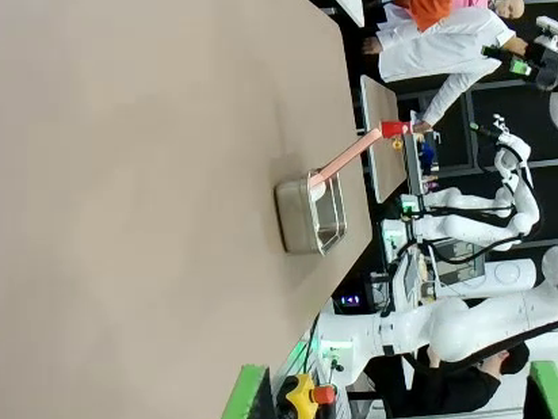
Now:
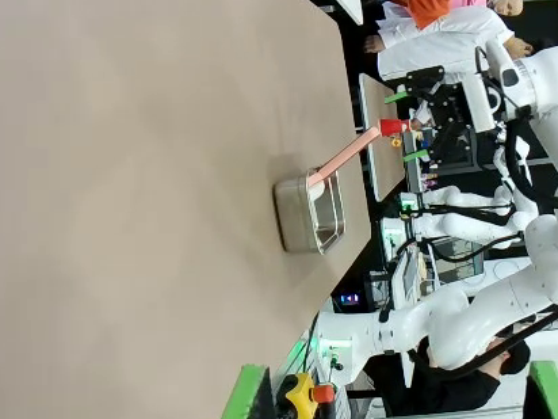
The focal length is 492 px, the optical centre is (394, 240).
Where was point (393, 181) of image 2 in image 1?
[394, 182]
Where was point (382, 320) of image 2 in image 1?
[383, 322]
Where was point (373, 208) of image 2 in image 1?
[374, 209]
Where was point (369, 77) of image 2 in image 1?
[370, 79]
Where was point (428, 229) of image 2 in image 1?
[429, 231]
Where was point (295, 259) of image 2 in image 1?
[296, 260]
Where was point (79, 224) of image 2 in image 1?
[80, 224]
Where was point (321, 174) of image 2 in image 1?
[322, 175]
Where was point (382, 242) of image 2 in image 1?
[383, 243]
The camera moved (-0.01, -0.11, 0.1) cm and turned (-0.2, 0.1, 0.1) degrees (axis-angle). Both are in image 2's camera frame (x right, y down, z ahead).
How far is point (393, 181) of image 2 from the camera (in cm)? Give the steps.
In image 1: (394, 182)
Lens distortion: small
Without the rotation = (394, 182) rotated by (0.2, -0.1, -0.1) degrees = (393, 180)
Disparity in y = 180 - 181 = -1 px, too small to triangulate
Depth by eye ~ 273.1 cm
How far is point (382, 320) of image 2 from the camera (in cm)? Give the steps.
In image 1: (383, 322)
Lens distortion: small
Without the rotation = (383, 322) rotated by (0.2, -0.1, -0.1) degrees = (382, 320)
Disparity in x = 382 - 382 = 0 px, too small to triangulate
Depth by eye ~ 121.6 cm
